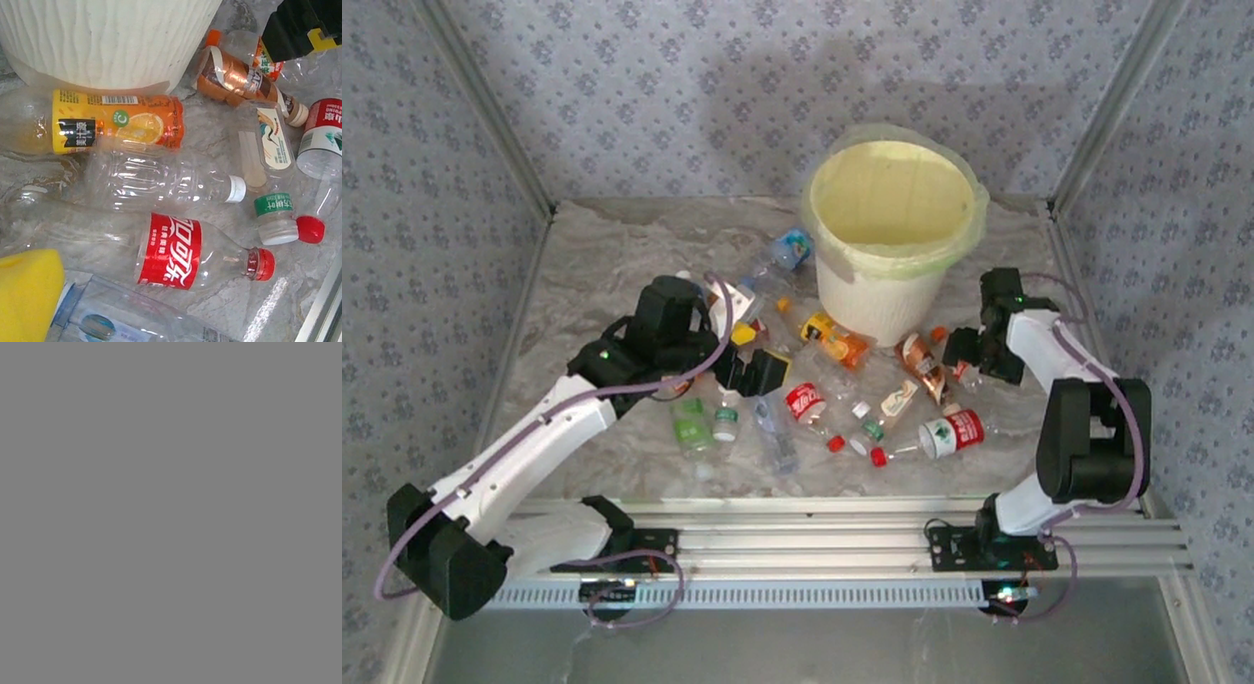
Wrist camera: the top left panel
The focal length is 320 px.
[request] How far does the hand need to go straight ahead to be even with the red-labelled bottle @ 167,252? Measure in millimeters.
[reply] 128
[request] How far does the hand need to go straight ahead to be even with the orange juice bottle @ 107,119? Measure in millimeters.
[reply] 210
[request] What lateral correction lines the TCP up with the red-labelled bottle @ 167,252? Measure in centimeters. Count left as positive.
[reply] 4.2
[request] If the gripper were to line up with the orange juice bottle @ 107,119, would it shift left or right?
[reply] left
